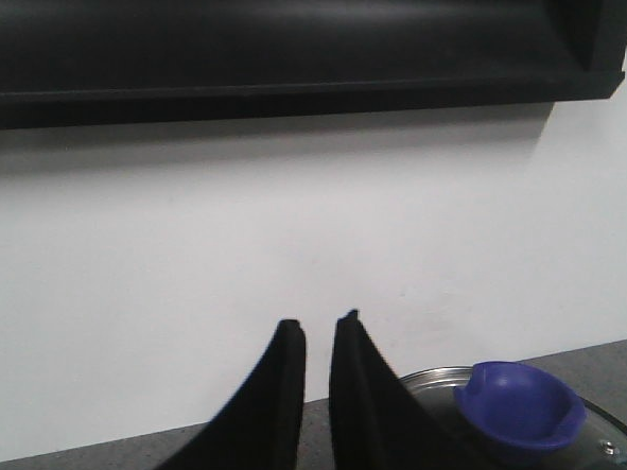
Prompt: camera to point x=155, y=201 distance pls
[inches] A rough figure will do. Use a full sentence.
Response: The z-distance from the camera to point x=155, y=201 is 17 inches.

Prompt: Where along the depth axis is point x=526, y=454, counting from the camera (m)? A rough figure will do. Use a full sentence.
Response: The estimated depth of point x=526, y=454 from the camera is 0.23 meters.

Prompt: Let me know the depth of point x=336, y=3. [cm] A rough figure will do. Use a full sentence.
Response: The camera sees point x=336, y=3 at a depth of 38 centimeters.

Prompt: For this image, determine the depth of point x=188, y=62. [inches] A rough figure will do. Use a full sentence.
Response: Along the camera's viewing axis, point x=188, y=62 is 14 inches out.

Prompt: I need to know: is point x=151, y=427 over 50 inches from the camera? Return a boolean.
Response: false

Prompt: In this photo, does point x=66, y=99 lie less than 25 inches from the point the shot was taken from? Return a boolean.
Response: true

